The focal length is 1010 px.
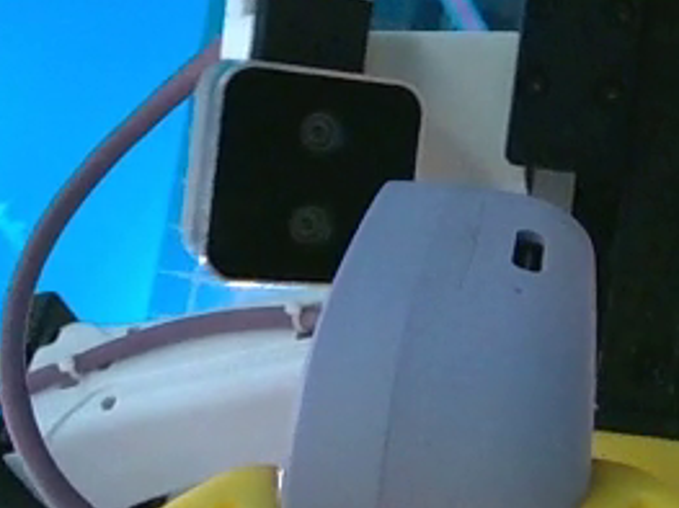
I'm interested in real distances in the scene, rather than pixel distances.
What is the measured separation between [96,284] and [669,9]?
0.637 m

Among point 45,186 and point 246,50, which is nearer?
point 246,50

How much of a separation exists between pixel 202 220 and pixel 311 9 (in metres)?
0.047

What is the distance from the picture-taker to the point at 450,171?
21.3 centimetres

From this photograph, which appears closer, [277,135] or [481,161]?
[277,135]

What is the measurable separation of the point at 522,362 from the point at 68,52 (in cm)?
68.6

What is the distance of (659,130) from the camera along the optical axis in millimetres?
197

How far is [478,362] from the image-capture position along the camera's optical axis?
8.5cm

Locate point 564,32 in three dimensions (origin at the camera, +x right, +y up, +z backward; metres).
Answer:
(0.045, 0.045, -0.198)

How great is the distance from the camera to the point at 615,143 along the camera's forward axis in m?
0.198

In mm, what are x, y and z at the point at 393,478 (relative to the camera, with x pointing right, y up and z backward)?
(4, -18, -81)

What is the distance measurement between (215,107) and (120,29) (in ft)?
1.839

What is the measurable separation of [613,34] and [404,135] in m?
0.047

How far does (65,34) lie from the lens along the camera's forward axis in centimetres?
71.7

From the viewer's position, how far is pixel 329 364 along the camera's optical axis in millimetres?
86

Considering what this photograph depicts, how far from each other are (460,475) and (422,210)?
28 millimetres

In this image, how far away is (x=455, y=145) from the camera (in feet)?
0.699

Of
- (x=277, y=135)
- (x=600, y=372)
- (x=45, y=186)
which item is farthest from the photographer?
(x=45, y=186)

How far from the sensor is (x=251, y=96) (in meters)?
0.187

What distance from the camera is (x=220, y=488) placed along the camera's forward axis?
0.089 m

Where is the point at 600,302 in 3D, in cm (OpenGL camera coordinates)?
(5.5, -1.0, -21.1)

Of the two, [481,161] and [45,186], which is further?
[45,186]

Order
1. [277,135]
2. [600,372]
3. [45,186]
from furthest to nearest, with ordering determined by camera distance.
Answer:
1. [45,186]
2. [600,372]
3. [277,135]
